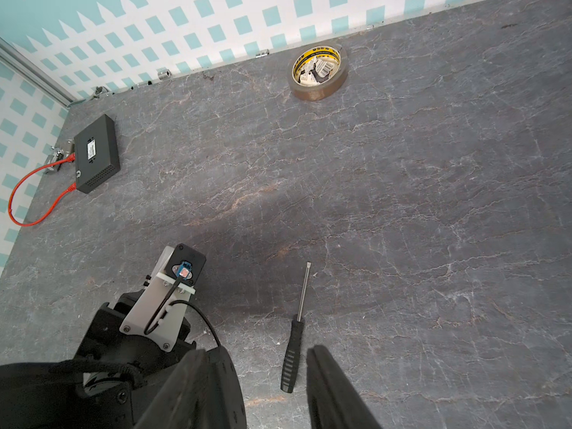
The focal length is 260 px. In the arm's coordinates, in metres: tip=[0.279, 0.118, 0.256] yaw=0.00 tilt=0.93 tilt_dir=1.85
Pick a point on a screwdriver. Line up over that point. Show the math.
Screwdriver: at (291, 361)
Where the gripper would land: (329, 353)
Gap right in the image ≈ -0.046 m
Gap up in the image ≈ -0.009 m
Image right, in the arm's axes = (cos(yaw), sin(yaw)) = (cos(0.00), sin(0.00)) = (1.000, 0.000)
Image up, in the arm's axes = (-sin(yaw), cos(yaw)) = (0.000, 1.000)
Move = gap right × image right + gap up × image up = -0.046 × (1.000, 0.000) + (-0.009) × (0.000, 1.000) = (-0.046, -0.009) m
Goal = tip + move = (0.279, 0.118) + (-0.046, -0.009) = (0.233, 0.109) m
Length of the move = √((-0.046)² + (-0.009)²) = 0.047 m
Lined up before the move (within 0.02 m)? 0.047 ≥ 0.02, so no
